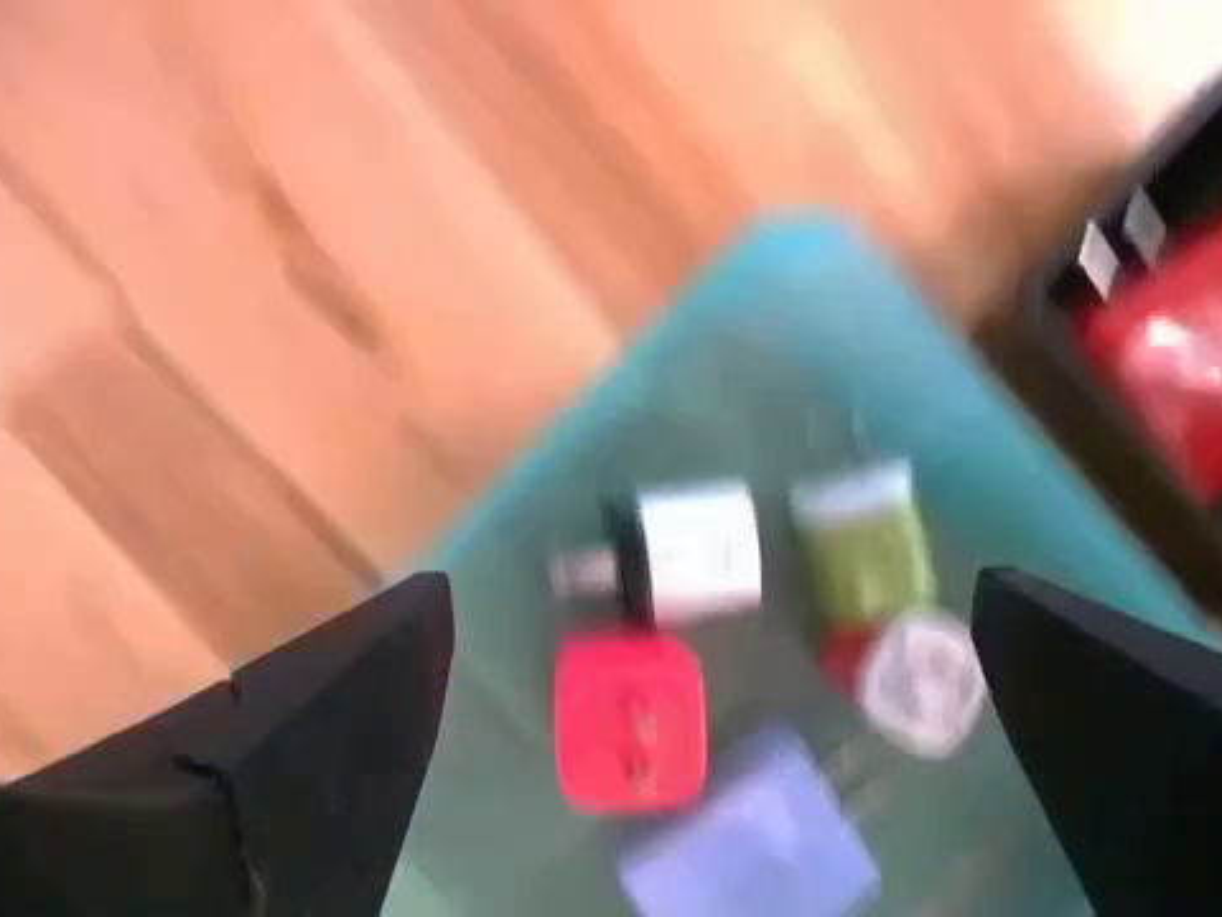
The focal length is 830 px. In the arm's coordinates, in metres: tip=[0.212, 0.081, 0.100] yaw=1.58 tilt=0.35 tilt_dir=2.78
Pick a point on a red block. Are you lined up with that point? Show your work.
Red block: at (630, 719)
Where the gripper would land: (651, 522)
Gap right in the image ~ -0.006 m
Gap up in the image ~ -0.044 m
Image right, in the arm's axes = (cos(yaw), sin(yaw)) = (cos(1.58), sin(1.58)) = (-0.009, 1.000)
Image up, in the arm's axes = (-sin(yaw), cos(yaw)) = (-1.000, -0.009)
Move = gap right * image right + gap up * image up = -0.006 * (-0.009, 1.000) + (-0.044) * (-1.000, -0.009) = (0.044, -0.006) m
Target = tip + move = (0.212, 0.081) + (0.044, -0.006) = (0.256, 0.075) m
Distance to move = sqrt(0.044**2 + (-0.006)**2) = 0.044 m
Lined up (within 0.02 m)? 0.044 >= 0.02, so no
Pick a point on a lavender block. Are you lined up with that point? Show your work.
Lavender block: at (752, 821)
Where the gripper would land: (651, 522)
Gap right in the image ~ 0.025 m
Gap up in the image ~ -0.075 m
Image right, in the arm's axes = (cos(yaw), sin(yaw)) = (cos(1.58), sin(1.58)) = (-0.009, 1.000)
Image up, in the arm's axes = (-sin(yaw), cos(yaw)) = (-1.000, -0.009)
Move = gap right * image right + gap up * image up = 0.025 * (-0.009, 1.000) + (-0.075) * (-1.000, -0.009) = (0.075, 0.026) m
Target = tip + move = (0.212, 0.081) + (0.075, 0.026) = (0.287, 0.107) m
Distance to move = sqrt(0.075**2 + 0.026**2) = 0.079 m
Lined up (within 0.02 m)? 0.079 >= 0.02, so no
